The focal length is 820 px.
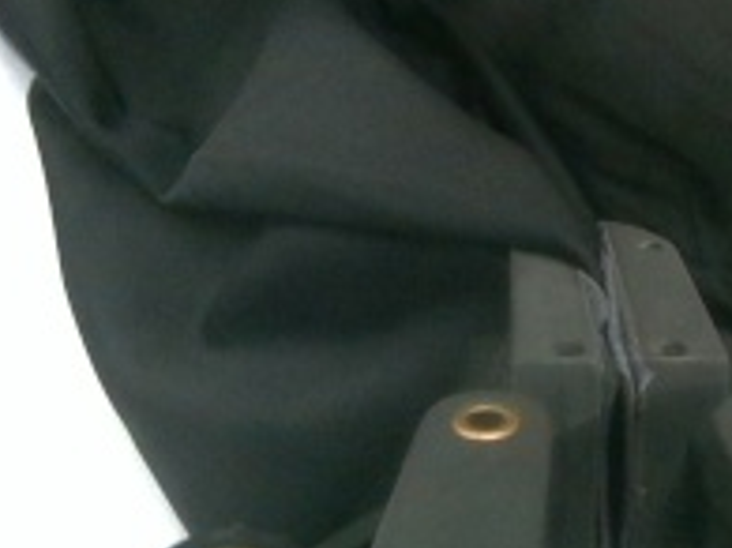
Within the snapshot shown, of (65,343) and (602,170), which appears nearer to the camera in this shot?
(65,343)

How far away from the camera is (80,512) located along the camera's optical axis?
15.1cm

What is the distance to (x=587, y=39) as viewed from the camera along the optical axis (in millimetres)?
248

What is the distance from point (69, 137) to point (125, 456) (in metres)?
0.07

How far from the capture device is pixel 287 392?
0.15 meters

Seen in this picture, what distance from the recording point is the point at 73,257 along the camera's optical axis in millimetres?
175

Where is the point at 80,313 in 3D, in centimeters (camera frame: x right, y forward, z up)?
(-5.4, 16.8, -0.7)

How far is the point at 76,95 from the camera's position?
0.630 ft

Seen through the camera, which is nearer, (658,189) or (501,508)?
(501,508)

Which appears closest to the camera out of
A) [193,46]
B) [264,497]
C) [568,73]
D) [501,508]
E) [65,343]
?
[501,508]

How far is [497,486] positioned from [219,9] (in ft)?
0.60

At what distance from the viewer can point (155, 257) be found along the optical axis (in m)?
0.17

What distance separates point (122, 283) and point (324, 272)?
0.04 m

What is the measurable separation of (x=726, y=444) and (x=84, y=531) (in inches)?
4.61

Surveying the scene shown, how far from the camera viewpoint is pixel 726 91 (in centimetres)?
24.6

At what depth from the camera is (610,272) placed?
0.10 m

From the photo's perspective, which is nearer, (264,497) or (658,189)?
(264,497)

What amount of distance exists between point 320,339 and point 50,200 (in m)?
0.07

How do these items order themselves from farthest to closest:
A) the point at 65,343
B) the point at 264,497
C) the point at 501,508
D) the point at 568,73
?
the point at 568,73 → the point at 65,343 → the point at 264,497 → the point at 501,508

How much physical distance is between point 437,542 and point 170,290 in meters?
0.12

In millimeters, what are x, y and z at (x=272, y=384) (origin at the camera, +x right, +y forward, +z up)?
(-16, 148, -19)

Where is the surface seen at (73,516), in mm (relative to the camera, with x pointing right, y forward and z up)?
(-49, 150, -41)

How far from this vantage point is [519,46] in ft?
0.79
